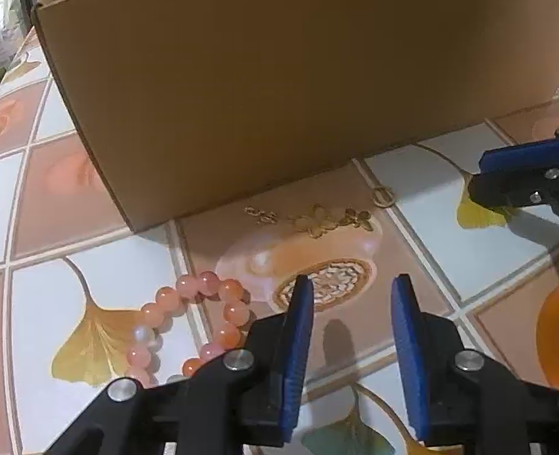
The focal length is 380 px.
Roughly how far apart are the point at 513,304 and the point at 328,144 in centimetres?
11.5

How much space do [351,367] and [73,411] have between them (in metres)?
0.113

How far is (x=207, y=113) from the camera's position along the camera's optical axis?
14.3cm

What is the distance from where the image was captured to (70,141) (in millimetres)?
226

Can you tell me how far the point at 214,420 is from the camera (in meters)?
0.067

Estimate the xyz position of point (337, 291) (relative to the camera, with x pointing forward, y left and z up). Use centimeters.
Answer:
(15.6, -2.3, -2.6)

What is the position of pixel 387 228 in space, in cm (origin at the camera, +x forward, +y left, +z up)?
(17.2, -5.0, -0.1)

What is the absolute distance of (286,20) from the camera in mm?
121

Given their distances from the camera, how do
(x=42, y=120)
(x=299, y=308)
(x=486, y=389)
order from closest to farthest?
(x=486, y=389)
(x=299, y=308)
(x=42, y=120)

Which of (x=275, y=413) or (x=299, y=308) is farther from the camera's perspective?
(x=299, y=308)

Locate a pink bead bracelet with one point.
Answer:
[188, 329]

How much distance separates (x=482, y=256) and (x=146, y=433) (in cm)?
15.3

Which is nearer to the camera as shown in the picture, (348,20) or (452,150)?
(348,20)

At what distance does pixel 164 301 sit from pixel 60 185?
111 millimetres

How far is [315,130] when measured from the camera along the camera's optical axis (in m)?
0.171

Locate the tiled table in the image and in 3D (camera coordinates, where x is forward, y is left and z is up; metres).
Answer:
[66, 183], at (0.203, 0.128, 0.023)

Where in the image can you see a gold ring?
(384,196)

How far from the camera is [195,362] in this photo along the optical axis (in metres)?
0.135

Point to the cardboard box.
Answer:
(310, 58)

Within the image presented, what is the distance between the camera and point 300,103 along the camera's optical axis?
155 millimetres

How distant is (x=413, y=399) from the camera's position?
7.4cm
